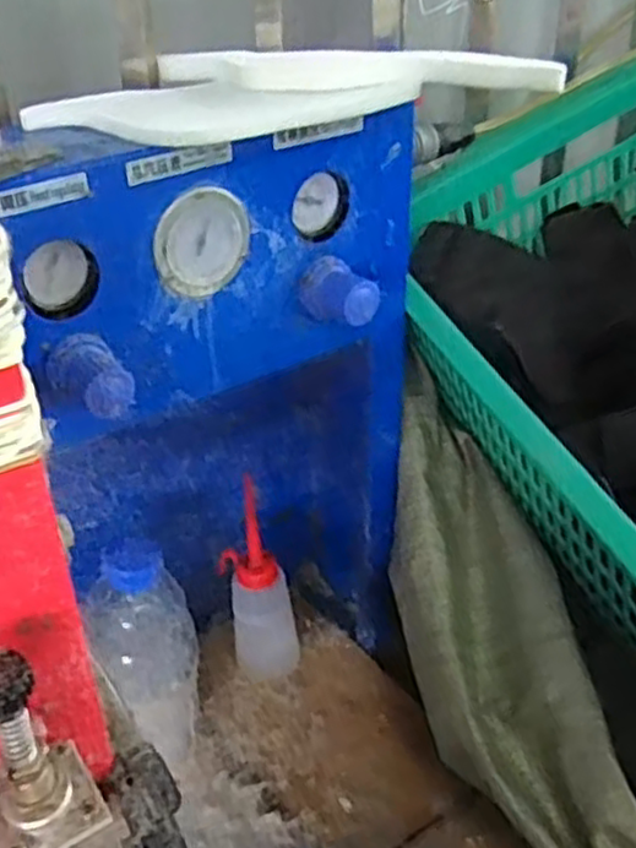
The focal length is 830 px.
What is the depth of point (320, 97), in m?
0.450
